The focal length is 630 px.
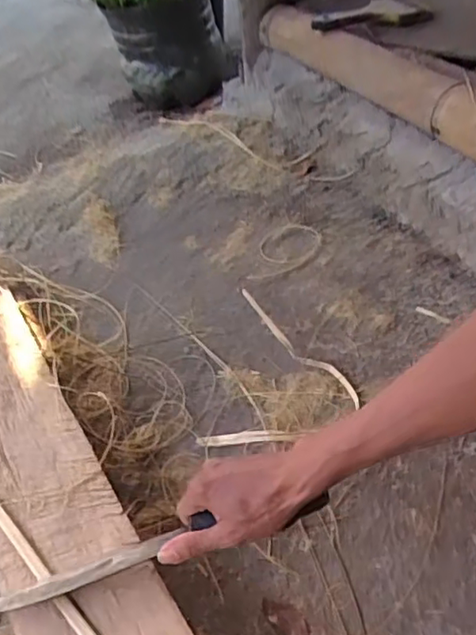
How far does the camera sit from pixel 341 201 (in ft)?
3.588

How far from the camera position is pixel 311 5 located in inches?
43.00

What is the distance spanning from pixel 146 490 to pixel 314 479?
0.939ft

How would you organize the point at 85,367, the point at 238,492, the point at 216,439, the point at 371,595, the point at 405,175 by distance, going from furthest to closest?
the point at 405,175, the point at 85,367, the point at 216,439, the point at 371,595, the point at 238,492

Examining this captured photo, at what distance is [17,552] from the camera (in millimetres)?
571

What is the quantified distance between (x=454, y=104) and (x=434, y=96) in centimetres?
4.2

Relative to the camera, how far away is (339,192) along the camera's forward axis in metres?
1.105

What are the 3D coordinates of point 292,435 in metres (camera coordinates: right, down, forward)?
(0.063, 0.138, 0.710)

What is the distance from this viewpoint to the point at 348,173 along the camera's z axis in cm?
111.1

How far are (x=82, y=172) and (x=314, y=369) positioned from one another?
0.695 meters

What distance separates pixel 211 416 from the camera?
77.2 cm

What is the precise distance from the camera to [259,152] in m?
1.214

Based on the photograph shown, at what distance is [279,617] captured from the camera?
574 mm

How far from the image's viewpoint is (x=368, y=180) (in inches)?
43.00

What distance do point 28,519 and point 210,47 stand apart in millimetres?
1142

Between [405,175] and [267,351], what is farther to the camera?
[405,175]

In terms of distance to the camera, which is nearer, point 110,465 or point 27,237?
point 110,465

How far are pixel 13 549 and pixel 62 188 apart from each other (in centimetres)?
81.6

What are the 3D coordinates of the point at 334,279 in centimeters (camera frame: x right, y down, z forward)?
(14.7, -5.5, 95.1)

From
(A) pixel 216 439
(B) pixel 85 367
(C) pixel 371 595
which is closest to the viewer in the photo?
(C) pixel 371 595

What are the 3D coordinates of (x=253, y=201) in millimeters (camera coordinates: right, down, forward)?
(30, -195, 1113)

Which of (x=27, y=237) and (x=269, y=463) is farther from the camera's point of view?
(x=27, y=237)

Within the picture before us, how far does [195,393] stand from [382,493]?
0.273m
